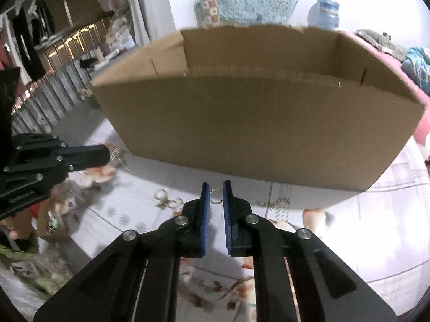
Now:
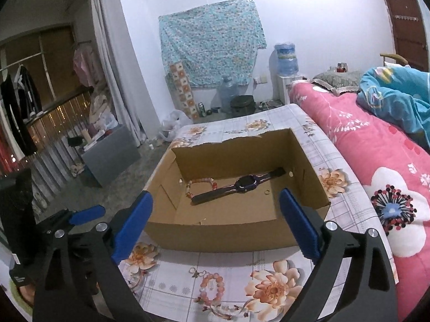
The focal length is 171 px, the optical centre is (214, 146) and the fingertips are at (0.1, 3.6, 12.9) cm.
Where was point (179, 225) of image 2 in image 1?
[151, 81]
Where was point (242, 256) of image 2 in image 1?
[252, 185]
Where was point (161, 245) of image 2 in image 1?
[129, 148]
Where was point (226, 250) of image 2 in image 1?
[227, 170]
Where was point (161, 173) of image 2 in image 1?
[157, 48]
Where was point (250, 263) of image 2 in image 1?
[264, 202]
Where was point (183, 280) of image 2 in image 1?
[142, 207]
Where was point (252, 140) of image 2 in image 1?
[290, 34]
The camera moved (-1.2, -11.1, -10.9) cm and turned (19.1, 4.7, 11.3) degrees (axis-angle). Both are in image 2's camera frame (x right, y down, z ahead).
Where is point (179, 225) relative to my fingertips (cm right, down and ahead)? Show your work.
In image 1: (151, 81)
Lens distortion: too large to triangulate
Depth ~ 21.8 cm
Right of the camera ~ -5.0 cm
Down from the camera ~ 11.2 cm
Offset = (right, down, depth) - fingertips = (-5.0, 11.2, 21.8) - (0.1, 3.6, 12.9) = (-5.1, 7.6, 8.9) cm
Would closing now pinch that exact spot? no
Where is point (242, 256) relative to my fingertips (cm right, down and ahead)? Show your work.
In image 1: (252, 185)
Lens distortion: too large to triangulate
Depth ~ 25.3 cm
Right of the camera ~ 4.9 cm
Down from the camera ~ 19.4 cm
Offset = (right, down, depth) - fingertips = (4.9, 19.4, 25.3) - (0.1, 3.6, 12.9) = (4.8, 15.8, 12.4) cm
Would closing now pinch that exact spot? no
